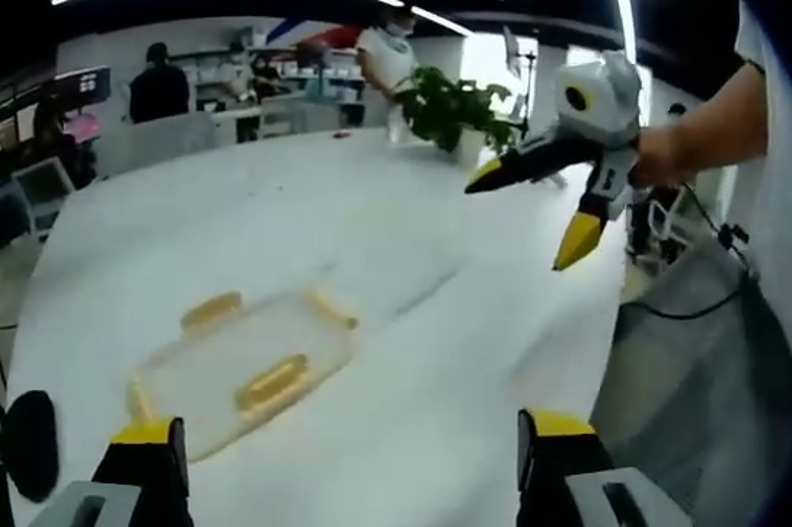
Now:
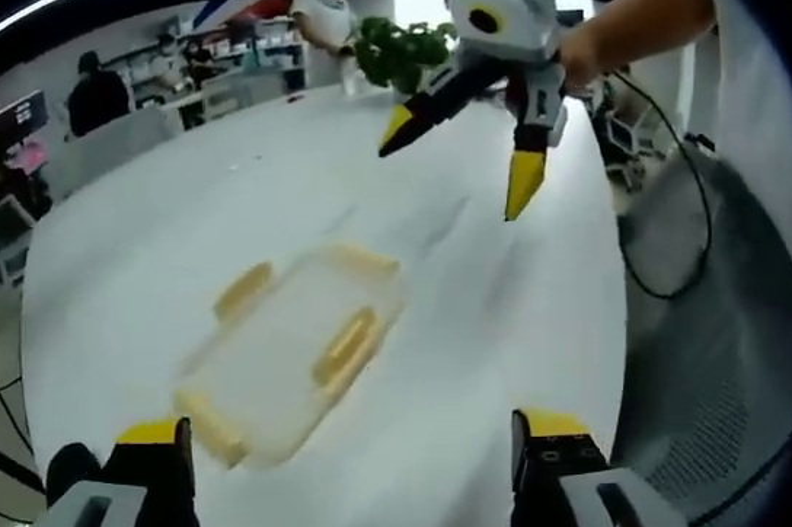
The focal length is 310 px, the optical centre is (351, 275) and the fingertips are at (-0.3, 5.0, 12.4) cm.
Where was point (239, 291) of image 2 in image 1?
[208, 311]
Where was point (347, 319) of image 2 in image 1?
[279, 361]
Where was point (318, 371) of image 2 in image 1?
[240, 398]
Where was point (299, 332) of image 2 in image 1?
[247, 360]
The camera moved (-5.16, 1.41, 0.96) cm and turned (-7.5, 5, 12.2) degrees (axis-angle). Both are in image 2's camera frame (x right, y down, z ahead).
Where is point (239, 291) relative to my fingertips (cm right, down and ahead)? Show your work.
Match in image 1: (208, 311)
Lens distortion: too large to triangulate
Estimated depth ≈ 22.0 cm
Right of the camera ≈ -8.3 cm
Down from the camera ≈ 1.2 cm
Offset = (right, down, depth) − fingertips = (-8.3, 1.2, 22.0) − (-0.3, 5.0, 12.4) = (-8.0, -3.8, 9.6) cm
Would the fingertips close on that exact spot? no
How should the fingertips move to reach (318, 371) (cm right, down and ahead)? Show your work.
Match in image 1: (240, 398)
Lens distortion: too large to triangulate
Estimated depth ≈ 16.9 cm
Right of the camera ≈ -1.9 cm
Down from the camera ≈ 5.5 cm
Offset = (right, down, depth) − fingertips = (-1.9, 5.5, 16.9) − (-0.3, 5.0, 12.4) = (-1.6, 0.5, 4.5) cm
Would the fingertips close on that exact spot? no
